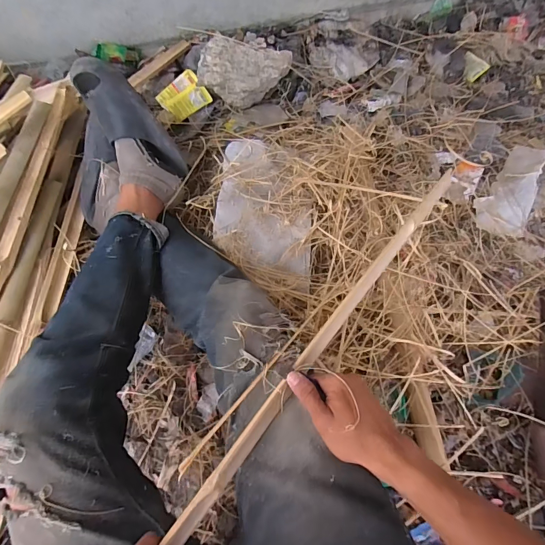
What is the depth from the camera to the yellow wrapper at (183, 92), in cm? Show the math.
Opposite edges: (160, 106), (197, 78)
True size parallel to the image plane: about 12.5 cm
Size in the image = sqrt((197 - 160)^2 + (106 - 78)^2) = 46 px
Focal length: about 370 px
Depth = focal length * true size / size in the image = 370 * 12.5 / 46 = 100.5 cm
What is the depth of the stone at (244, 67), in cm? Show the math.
Opposite edges: (200, 52), (288, 72)
True size parallel to the image plane: about 23.8 cm
Size in the image = sqrt((288 - 200)^2 + (72 - 52)^2) = 90 px
Depth = focal length * true size / size in the image = 370 * 23.8 / 90 = 97.8 cm
